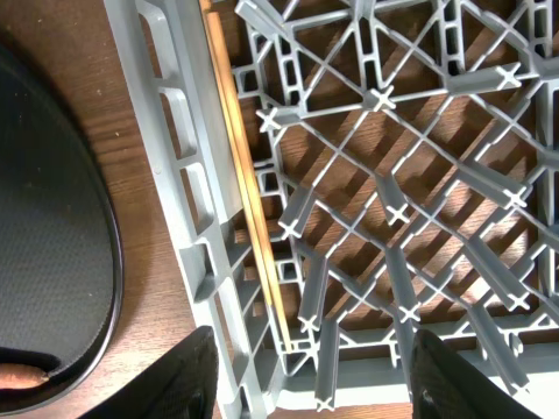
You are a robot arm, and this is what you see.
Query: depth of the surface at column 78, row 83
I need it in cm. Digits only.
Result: 28.8
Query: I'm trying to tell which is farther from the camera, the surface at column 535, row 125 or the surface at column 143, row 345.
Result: surface at column 143, row 345
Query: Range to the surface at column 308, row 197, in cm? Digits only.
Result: 23.6
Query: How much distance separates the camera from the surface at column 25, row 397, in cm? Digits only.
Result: 35.7
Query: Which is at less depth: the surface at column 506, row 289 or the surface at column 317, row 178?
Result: surface at column 506, row 289
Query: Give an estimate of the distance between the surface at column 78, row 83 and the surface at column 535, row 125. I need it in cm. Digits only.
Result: 31.9
